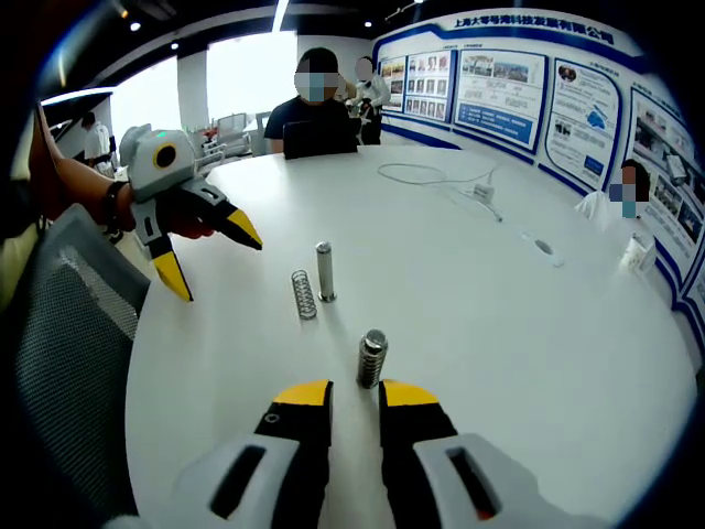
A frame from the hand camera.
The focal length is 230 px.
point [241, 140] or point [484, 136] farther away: point [241, 140]
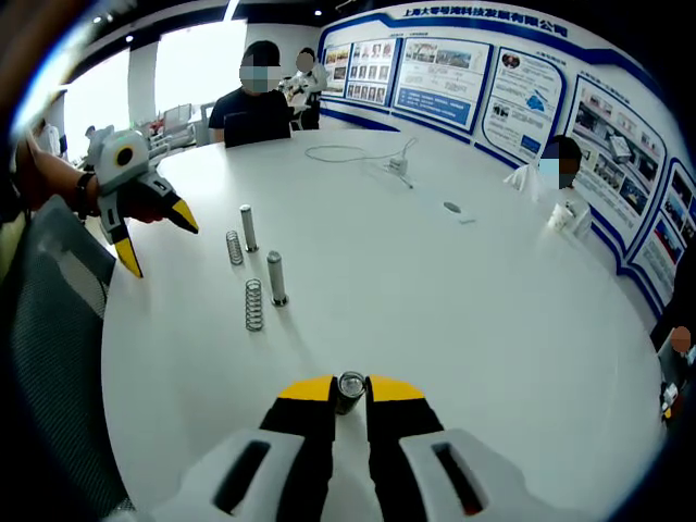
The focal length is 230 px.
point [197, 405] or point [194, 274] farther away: point [194, 274]
